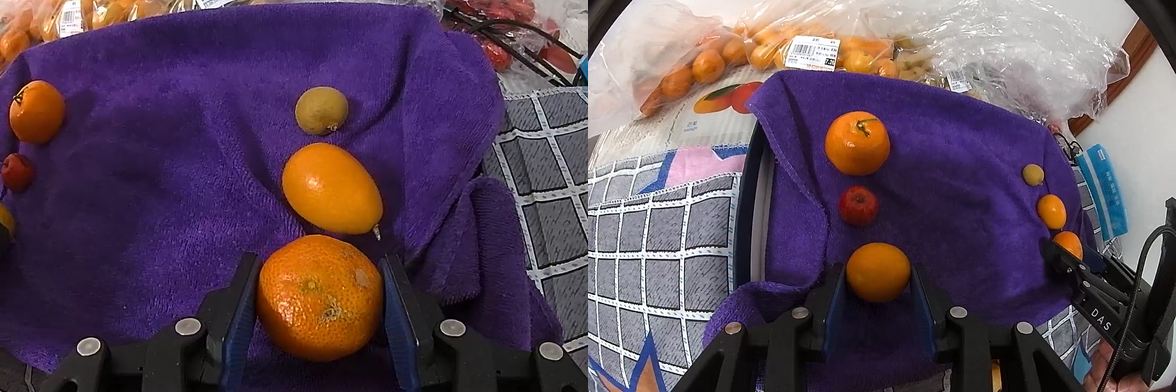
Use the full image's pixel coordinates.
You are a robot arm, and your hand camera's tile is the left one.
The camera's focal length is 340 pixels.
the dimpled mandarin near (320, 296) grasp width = 39 mm
